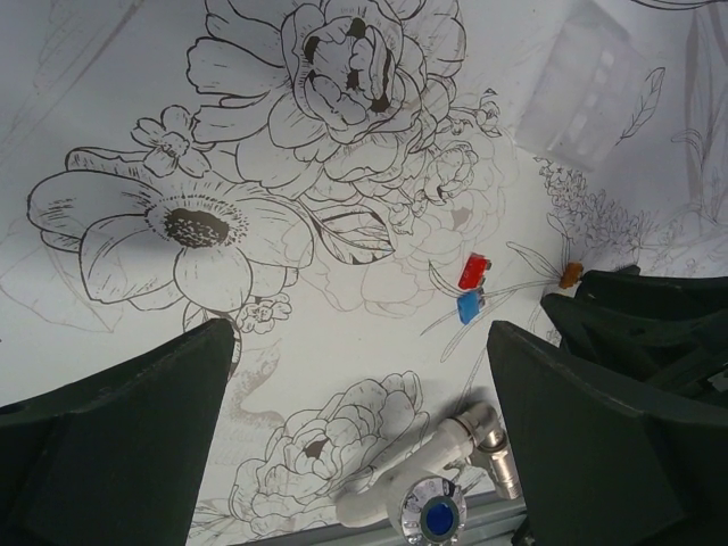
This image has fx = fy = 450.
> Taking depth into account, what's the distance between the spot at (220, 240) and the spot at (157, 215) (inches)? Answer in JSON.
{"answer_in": 1.0}
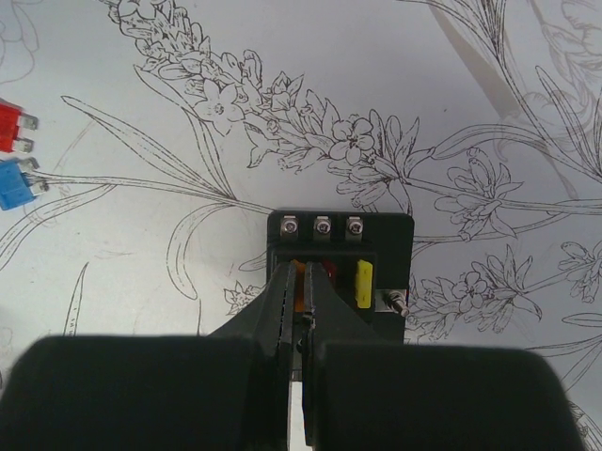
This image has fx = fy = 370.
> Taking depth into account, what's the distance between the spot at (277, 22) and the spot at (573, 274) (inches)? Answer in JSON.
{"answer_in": 7.9}
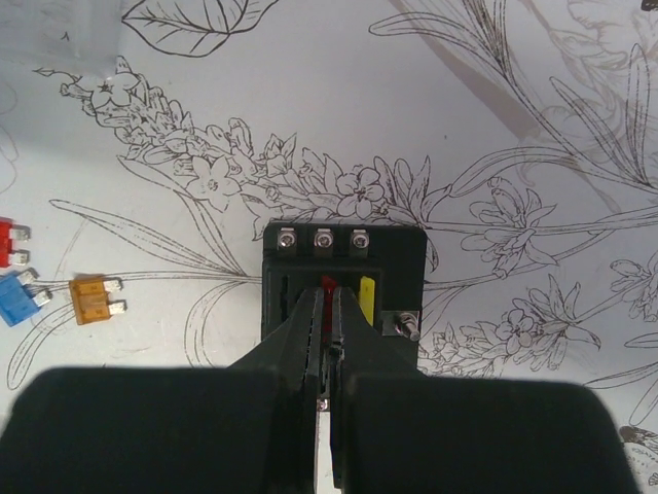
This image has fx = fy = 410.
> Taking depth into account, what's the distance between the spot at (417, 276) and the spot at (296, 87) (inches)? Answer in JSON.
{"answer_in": 3.7}
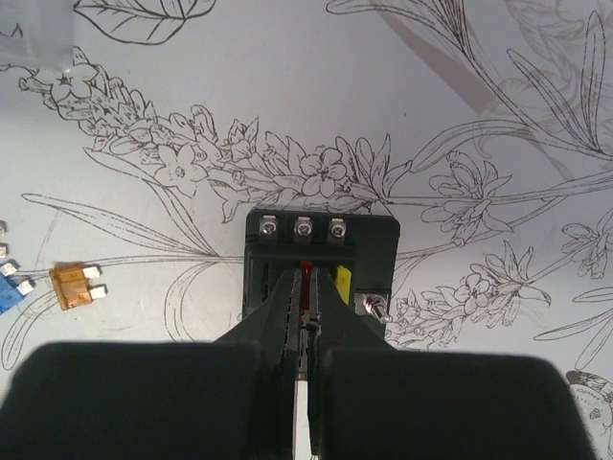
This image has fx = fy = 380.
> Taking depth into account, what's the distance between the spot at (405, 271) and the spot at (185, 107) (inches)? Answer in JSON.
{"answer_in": 4.9}
